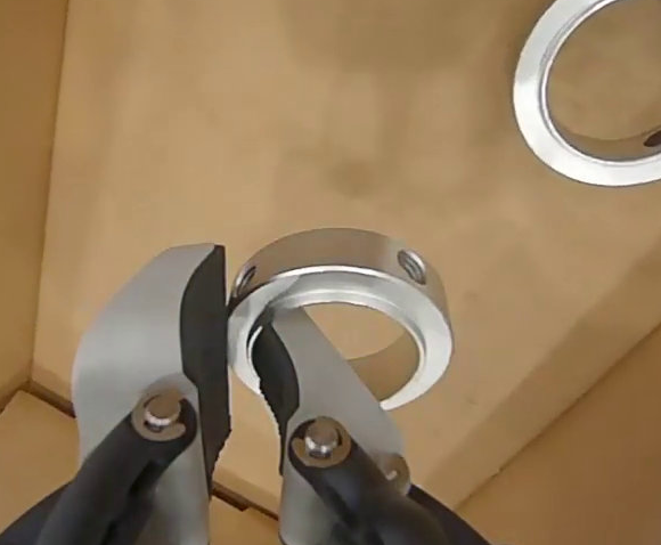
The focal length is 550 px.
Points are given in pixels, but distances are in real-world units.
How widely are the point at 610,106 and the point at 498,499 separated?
13.8 centimetres

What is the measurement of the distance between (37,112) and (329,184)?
0.334 ft

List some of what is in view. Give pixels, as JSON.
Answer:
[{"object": "silver metal ring", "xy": [355, 306]}]

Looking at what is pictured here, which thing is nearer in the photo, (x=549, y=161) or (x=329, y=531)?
(x=329, y=531)

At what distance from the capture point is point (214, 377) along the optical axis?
107 millimetres

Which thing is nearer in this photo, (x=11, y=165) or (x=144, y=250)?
(x=11, y=165)

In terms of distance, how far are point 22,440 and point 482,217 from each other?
0.222 m

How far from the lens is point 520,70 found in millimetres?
135

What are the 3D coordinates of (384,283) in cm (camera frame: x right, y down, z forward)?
(1.1, 0.2, 11.2)

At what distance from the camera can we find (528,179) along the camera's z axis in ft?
0.513

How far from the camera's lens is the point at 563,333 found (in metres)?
0.177

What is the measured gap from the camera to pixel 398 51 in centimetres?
14.8

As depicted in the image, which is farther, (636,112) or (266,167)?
(266,167)

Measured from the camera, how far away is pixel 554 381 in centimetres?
18.6

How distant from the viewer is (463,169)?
159 mm

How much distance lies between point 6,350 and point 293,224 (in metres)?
0.150

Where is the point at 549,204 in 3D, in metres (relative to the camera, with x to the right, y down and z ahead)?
(0.059, -0.018, 0.158)

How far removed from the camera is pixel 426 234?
0.171 metres
